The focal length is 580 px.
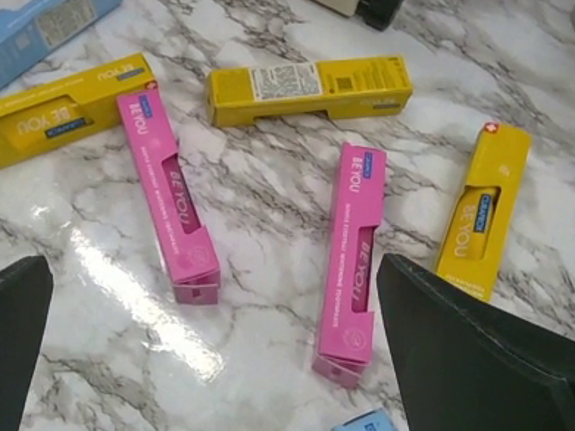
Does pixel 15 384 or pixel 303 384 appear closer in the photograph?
pixel 15 384

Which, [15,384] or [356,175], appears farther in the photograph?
[356,175]

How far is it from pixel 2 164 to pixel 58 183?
0.150 feet

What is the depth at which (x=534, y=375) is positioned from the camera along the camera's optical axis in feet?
0.250

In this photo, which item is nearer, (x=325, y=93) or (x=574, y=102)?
(x=325, y=93)

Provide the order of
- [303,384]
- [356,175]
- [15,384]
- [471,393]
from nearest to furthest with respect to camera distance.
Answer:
1. [471,393]
2. [15,384]
3. [303,384]
4. [356,175]

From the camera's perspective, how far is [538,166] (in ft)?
1.599

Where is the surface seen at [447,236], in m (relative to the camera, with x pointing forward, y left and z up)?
(0.431, -0.115, -0.015)

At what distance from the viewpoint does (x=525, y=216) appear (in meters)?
0.463

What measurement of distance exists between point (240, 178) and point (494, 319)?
360 millimetres

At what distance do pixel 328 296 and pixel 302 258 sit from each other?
5.8 centimetres

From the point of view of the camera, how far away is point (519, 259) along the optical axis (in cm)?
44.5

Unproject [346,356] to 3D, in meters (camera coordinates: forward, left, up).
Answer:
(0.358, -0.035, -0.085)

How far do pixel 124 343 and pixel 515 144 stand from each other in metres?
0.319

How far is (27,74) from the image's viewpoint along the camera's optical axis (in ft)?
1.552

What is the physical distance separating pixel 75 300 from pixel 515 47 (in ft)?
1.464

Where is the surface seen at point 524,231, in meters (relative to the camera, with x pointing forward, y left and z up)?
(0.457, -0.180, -0.012)

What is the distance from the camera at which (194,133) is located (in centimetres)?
46.4

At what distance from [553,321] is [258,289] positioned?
0.688 feet

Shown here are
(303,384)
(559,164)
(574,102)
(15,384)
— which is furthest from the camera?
(574,102)

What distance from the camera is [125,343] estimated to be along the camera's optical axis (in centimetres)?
38.2

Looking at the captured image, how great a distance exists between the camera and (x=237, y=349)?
1.277ft

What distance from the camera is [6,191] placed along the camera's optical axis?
1.383ft
